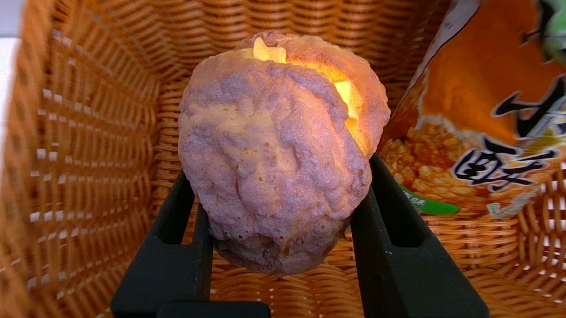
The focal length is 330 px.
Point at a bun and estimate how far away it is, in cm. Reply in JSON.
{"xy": [277, 149], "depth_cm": 8.3}
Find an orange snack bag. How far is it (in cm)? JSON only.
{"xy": [490, 124], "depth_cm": 12.2}
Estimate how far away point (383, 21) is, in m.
0.17
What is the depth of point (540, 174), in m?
0.12
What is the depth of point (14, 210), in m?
0.12
